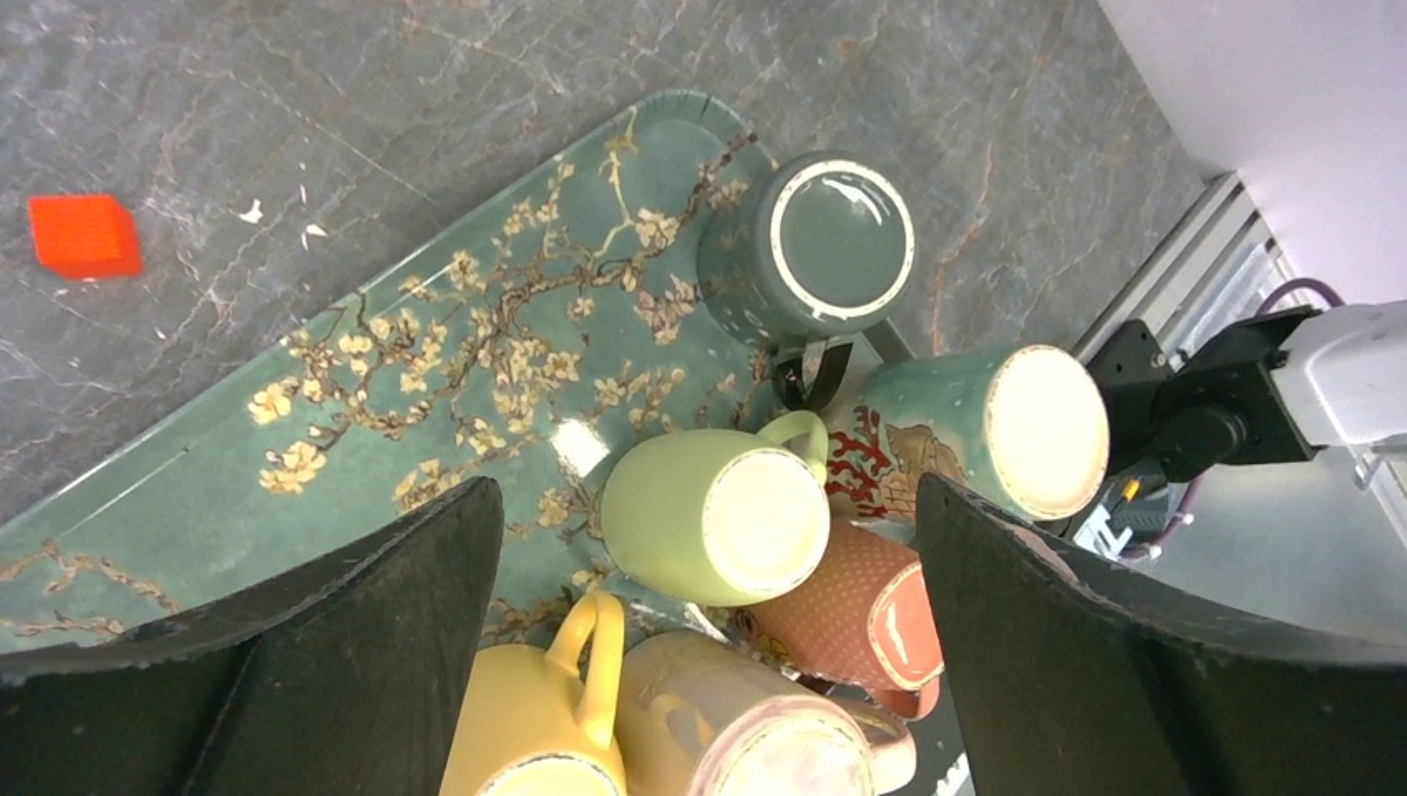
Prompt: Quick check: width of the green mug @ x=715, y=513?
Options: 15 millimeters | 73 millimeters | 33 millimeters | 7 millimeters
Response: 73 millimeters

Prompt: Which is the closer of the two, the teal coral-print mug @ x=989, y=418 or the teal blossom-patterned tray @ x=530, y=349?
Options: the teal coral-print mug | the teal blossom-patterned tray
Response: the teal coral-print mug

